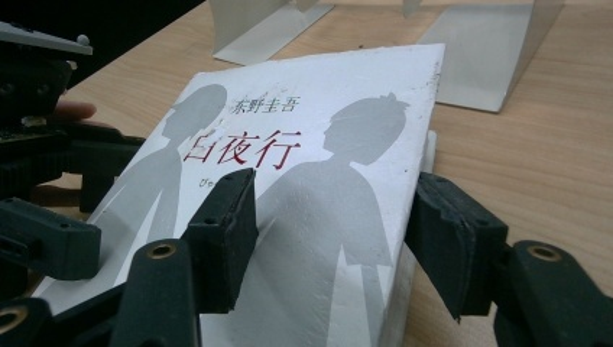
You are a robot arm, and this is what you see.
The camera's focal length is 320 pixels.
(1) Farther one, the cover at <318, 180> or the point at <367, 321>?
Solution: the cover at <318, 180>
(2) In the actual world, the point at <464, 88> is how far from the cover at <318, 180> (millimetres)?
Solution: 147 millimeters
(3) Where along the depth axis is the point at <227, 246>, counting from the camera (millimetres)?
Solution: 69 millimeters
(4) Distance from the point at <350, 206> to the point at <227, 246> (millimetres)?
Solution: 40 millimeters
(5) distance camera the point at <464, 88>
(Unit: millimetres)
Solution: 201 millimeters
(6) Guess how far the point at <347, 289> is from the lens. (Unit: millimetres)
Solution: 79 millimeters
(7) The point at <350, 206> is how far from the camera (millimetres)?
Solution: 94 millimeters
